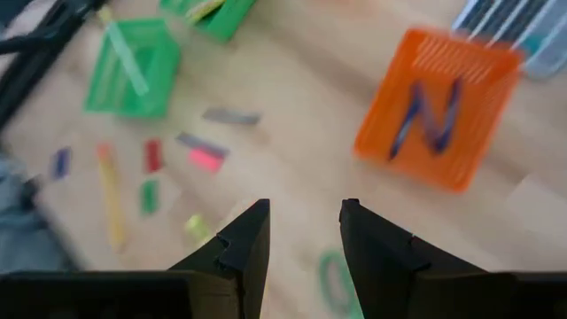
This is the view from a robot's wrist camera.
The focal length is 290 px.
Splitting the image down the middle, would the left piece hold less or more of the orange bin at column 438, row 58 than the right piece?
less
If a robot used the red eraser at column 154, row 164's position as its estimate of where the scissors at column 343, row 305 is, which way would that estimate be off in the image, left or right?
left
Approaching the red eraser at column 154, row 164 to sweep it apart from the scissors: come at it from the right or left, in camera terms?
right
Starting a slow downward pan at the top of the picture, which would a viewer see before the other: the red eraser at column 154, row 164 or the scissors?
the red eraser
The orange bin at column 438, row 58 sits toward which compass direction, east or west, if this photo was taken with the camera level and looking north?
east
